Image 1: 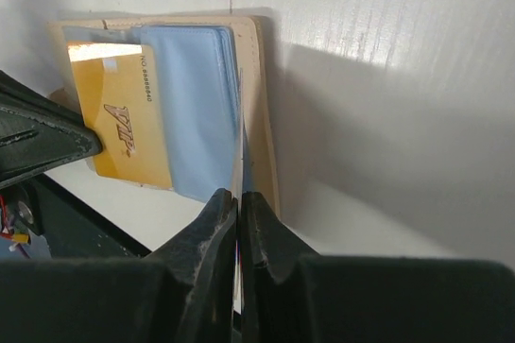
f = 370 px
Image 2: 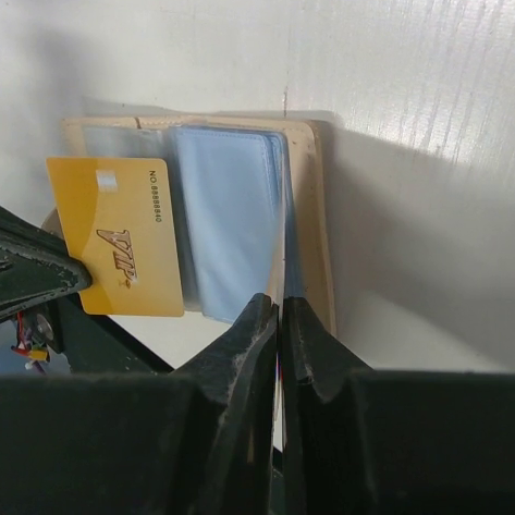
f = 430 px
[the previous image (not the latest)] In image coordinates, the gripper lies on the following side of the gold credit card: right.
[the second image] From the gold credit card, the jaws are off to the right as seen in the photo.
